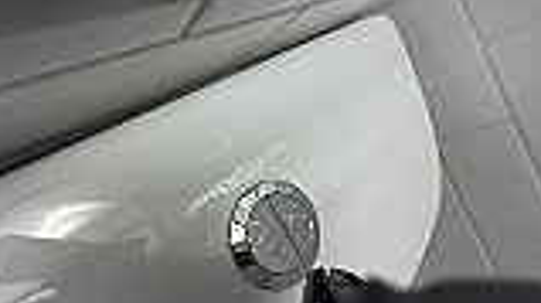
The distance from the camera to the spot at pixel (311, 205) comes out to 7.0 inches.
The spot at pixel (481, 202) appears at a camera distance of 13.4 inches.
The spot at pixel (328, 182) lies at a distance from the spot at pixel (495, 117) of about 8.6 inches.
Of the spot at pixel (352, 233) and the spot at pixel (495, 117), the one farther from the camera is the spot at pixel (495, 117).
